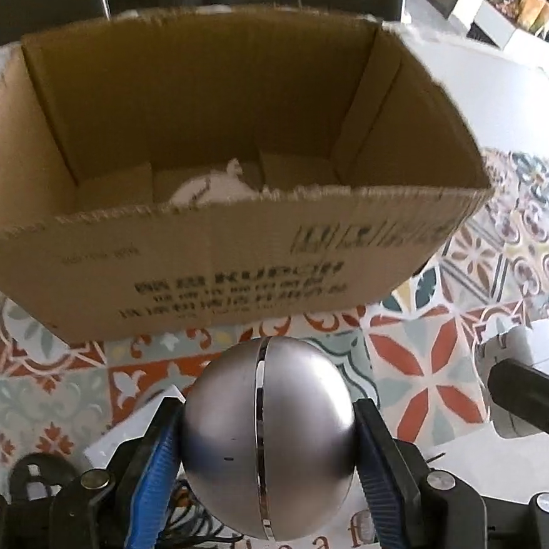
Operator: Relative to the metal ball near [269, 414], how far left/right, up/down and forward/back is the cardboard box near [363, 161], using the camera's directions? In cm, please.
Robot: 7.1 cm to the right, then 13.7 cm up, then 17.0 cm forward
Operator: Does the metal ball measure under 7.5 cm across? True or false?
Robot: true
